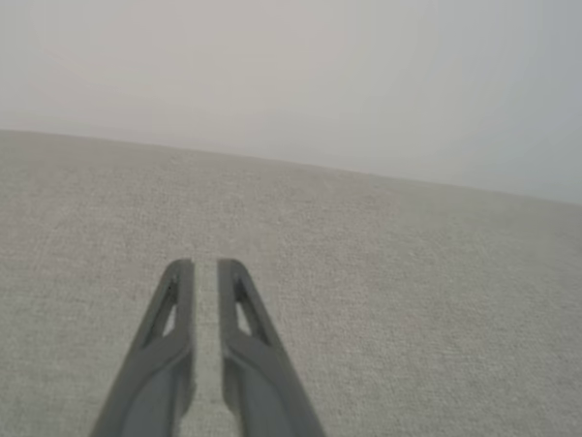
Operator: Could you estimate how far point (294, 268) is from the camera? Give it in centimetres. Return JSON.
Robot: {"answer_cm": 29.4}
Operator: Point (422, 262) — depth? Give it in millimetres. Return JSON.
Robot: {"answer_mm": 325}
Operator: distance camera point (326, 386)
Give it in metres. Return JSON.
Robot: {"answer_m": 0.236}
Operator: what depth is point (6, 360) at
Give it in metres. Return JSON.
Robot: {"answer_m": 0.208}
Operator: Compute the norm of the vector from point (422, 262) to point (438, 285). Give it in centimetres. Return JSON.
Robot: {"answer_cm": 2.1}
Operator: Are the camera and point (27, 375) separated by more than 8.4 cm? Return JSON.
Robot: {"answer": true}
